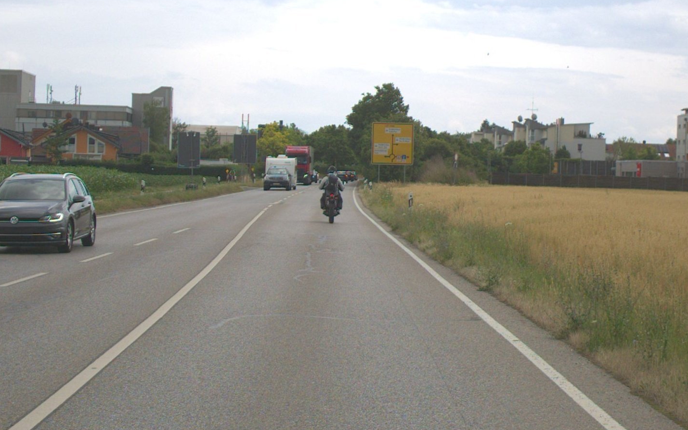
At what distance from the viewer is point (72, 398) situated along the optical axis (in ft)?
37.1

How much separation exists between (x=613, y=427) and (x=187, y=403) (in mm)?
2868

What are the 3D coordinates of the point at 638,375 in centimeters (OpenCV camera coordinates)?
(228, 123, 1278)

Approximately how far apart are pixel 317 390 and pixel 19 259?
17345mm

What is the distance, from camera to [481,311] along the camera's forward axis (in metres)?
19.8

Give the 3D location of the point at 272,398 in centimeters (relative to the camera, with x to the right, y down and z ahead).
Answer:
(-50, 127, 1152)

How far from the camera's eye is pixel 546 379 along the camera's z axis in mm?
13088

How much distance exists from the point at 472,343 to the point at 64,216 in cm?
1626

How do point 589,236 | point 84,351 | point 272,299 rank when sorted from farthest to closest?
point 589,236, point 272,299, point 84,351

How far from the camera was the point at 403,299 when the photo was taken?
21.3 meters

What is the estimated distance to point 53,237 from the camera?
3077 cm

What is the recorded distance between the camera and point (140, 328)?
53.7 ft

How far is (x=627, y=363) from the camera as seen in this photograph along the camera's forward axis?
13.5m

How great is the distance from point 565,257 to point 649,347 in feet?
42.6

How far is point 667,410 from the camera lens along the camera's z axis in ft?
37.3

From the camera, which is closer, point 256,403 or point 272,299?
point 256,403

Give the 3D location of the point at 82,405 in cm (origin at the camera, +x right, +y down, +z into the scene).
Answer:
(-174, 126, 1098)

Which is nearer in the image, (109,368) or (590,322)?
(109,368)

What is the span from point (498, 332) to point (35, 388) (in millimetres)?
6441

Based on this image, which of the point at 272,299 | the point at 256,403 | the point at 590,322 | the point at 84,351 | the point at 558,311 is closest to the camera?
the point at 256,403

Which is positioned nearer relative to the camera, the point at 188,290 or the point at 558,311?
the point at 558,311

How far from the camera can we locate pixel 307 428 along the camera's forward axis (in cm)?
1018

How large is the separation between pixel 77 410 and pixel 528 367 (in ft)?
14.8
